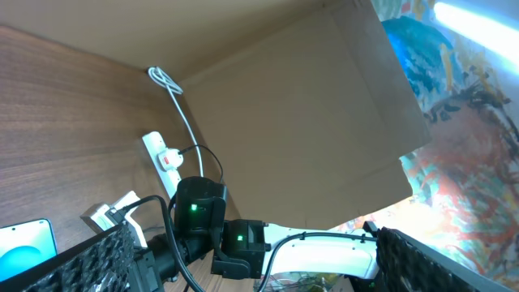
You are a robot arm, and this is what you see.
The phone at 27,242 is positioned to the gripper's left.
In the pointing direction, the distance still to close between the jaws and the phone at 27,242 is 15.7 centimeters.
